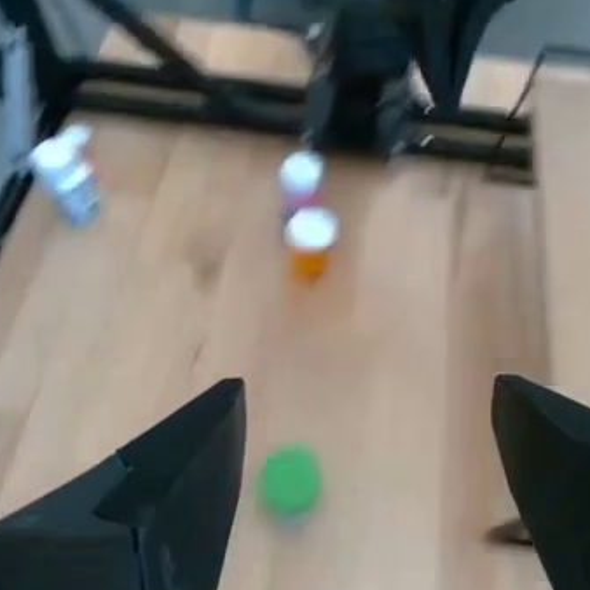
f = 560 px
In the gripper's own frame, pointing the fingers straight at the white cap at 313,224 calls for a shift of 0.7 inches left and 2.5 inches down.
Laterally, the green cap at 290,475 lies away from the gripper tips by 1.3 inches left.
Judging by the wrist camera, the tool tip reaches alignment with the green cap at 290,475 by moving down.
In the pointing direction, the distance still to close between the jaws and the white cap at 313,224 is 17.4 inches.
